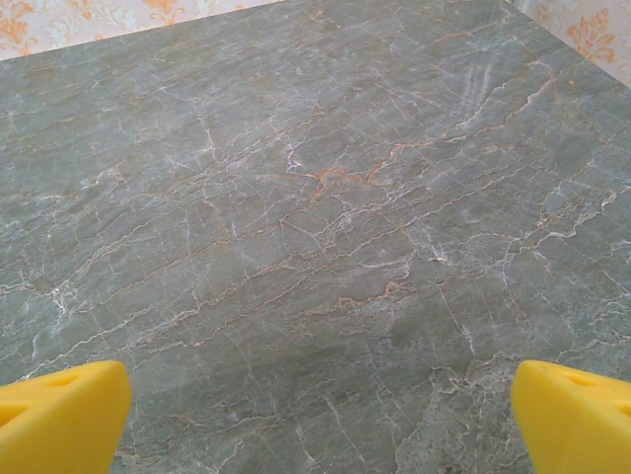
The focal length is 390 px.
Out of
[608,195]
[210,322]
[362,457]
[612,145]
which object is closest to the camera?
[362,457]

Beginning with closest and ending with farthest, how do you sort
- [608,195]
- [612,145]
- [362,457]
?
[362,457], [608,195], [612,145]

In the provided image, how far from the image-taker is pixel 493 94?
0.26 meters

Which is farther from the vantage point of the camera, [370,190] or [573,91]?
[573,91]

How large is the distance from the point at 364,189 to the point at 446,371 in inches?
4.16

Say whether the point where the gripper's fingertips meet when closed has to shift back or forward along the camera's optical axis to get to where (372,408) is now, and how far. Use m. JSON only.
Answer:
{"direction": "forward", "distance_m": 0.053}

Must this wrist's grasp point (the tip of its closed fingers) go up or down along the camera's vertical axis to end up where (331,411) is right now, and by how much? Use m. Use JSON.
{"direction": "down", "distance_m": 0.033}

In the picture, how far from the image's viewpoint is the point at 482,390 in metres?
0.15

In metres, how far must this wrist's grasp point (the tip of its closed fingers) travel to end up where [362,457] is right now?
0.06

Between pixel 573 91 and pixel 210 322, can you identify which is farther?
pixel 573 91

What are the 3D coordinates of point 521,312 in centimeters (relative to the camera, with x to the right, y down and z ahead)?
(8.6, 3.4, 16.3)

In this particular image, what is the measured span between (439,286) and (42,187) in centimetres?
24.9

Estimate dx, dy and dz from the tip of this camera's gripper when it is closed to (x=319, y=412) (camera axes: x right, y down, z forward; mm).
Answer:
(0, 33, 54)

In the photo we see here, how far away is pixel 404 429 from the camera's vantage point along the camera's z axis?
0.14 metres

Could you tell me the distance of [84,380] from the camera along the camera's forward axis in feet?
0.26

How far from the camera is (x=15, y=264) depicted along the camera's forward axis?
0.683ft

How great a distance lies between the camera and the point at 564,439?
0.246 ft

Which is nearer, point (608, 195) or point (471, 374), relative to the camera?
point (471, 374)

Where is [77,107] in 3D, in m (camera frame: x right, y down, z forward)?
(-0.192, -0.100, 0.302)

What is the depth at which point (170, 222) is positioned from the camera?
215mm

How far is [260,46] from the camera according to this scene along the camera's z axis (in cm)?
33.2

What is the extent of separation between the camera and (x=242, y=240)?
203 millimetres

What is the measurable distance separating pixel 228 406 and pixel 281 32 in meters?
0.32

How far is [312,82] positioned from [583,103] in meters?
0.18

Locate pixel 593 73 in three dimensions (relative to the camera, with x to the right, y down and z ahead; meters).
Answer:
(0.188, -0.110, 0.262)

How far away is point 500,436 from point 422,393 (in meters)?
0.03

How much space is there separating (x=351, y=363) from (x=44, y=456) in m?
0.11
